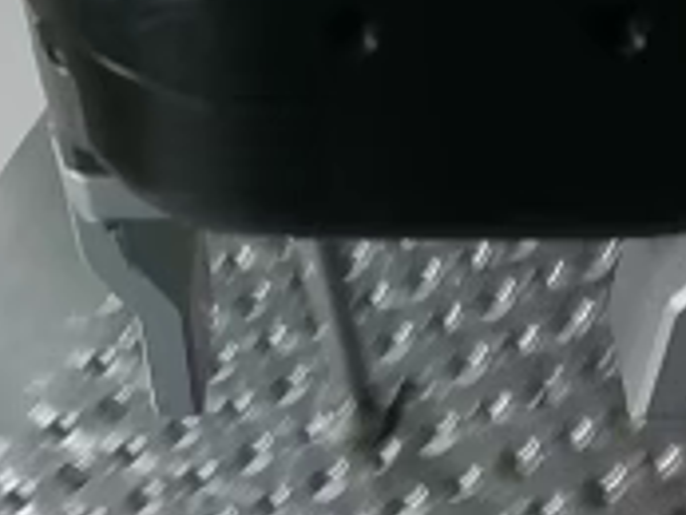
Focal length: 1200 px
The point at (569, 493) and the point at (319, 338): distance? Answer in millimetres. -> Roughly 74 millimetres.
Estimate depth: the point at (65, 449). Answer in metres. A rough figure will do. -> The depth is 0.30 metres.
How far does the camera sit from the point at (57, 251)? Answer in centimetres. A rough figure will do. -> I'd estimate 34 centimetres.
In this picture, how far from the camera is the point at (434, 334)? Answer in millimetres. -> The point at (434, 334) sits about 304 millimetres away.
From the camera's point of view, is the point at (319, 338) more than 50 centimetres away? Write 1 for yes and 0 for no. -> 0
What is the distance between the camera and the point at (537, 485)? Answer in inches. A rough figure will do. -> Roughly 11 inches.
